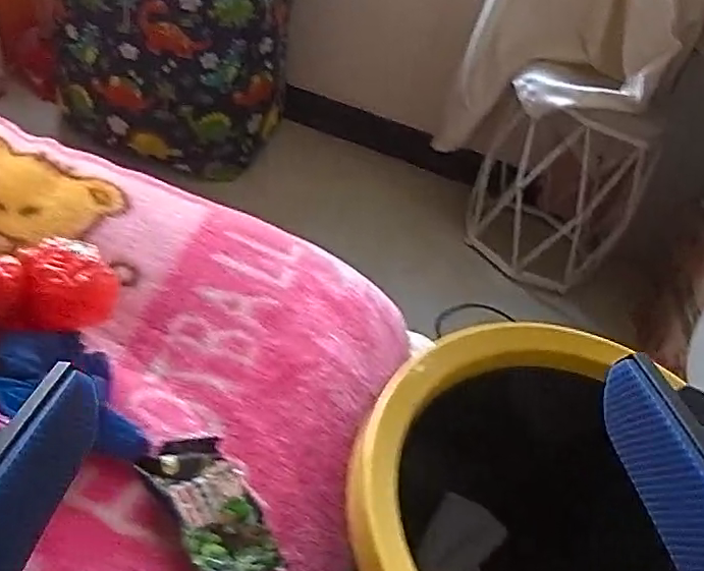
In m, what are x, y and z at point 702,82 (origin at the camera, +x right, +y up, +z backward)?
(0.809, 0.439, -1.223)

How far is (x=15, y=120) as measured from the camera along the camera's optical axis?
128.1cm

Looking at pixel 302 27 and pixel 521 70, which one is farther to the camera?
pixel 302 27

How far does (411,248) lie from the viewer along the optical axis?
134.0 cm

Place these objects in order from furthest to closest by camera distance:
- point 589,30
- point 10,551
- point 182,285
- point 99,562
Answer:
point 589,30, point 182,285, point 99,562, point 10,551

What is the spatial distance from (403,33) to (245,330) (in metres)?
1.234

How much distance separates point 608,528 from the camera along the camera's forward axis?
41.4 centimetres

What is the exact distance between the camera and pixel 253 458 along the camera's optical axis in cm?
29.9

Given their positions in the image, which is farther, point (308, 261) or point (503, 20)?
point (503, 20)

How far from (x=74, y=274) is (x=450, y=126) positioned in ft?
3.956

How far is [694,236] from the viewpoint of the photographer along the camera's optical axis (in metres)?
1.182

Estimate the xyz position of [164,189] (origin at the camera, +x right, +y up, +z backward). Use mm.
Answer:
(-135, 67, -435)

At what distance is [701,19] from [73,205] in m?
1.240

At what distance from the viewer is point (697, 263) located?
1.130 m

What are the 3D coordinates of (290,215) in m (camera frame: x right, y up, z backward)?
(-0.129, 0.148, -1.317)

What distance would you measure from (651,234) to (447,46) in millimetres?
681

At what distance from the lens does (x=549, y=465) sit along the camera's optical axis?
428 millimetres

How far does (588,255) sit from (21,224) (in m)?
1.223

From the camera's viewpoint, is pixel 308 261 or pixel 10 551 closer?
pixel 10 551

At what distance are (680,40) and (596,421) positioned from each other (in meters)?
1.061

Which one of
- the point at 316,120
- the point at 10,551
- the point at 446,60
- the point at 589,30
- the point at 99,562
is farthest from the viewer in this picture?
the point at 316,120

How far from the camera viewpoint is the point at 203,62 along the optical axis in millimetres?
1104

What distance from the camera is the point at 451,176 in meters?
1.589
